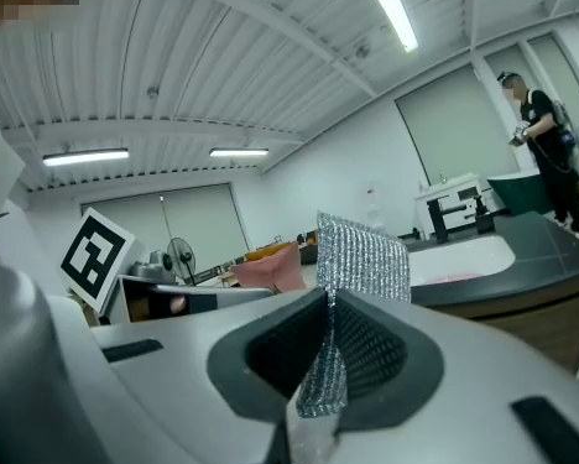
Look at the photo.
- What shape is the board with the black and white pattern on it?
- The patterned board is square.
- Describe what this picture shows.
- A gripper holds a silvery, ribbed piece of material in a room with a metal ceiling, a counter with a sink, a fan, a patterned marker board and a person in black standing on the right.
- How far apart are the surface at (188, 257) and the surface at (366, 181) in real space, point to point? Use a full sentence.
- The Euclidean distance from the surface at (188, 257) to the surface at (366, 181) measures 355 cm.
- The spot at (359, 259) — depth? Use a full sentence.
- Looking through the camera, the spot at (359, 259) is about 12 cm away.
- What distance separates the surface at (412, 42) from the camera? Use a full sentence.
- The range from the camera to the surface at (412, 42) is 114 cm.
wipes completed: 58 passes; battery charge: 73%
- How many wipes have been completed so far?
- 58 passes
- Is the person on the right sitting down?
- No, the person on the right is standing.
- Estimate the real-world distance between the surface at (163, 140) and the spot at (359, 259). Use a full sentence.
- The distance from the surface at (163, 140) to the spot at (359, 259) is 356 cm.
